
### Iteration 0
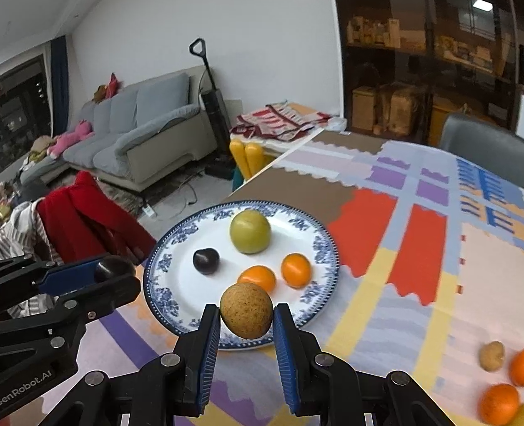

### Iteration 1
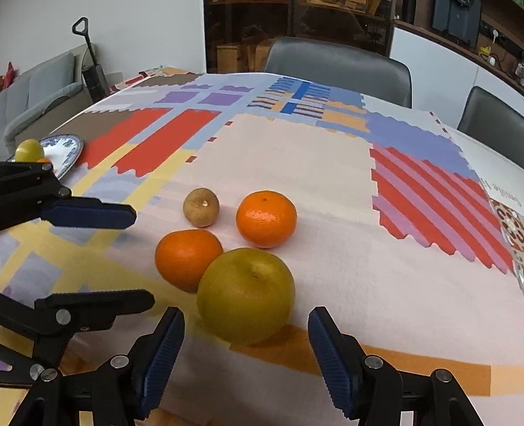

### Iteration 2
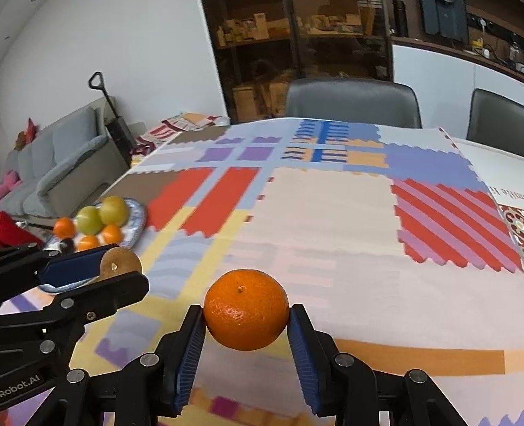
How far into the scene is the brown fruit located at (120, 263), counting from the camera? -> 5.0 inches
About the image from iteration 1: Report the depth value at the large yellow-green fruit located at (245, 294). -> 4.1 inches
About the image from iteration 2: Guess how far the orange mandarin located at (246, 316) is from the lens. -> 3.8 inches
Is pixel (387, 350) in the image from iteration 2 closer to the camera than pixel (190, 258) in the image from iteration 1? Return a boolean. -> false
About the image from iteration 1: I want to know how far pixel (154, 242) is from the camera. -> 6.9 inches
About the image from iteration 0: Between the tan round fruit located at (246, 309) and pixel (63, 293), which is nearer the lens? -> the tan round fruit located at (246, 309)
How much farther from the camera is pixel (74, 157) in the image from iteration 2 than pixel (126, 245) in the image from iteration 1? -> 52.3 inches
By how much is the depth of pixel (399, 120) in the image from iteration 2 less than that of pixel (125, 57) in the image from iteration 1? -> 34.3 inches
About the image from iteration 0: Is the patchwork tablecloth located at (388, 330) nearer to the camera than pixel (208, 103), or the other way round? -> the patchwork tablecloth located at (388, 330)
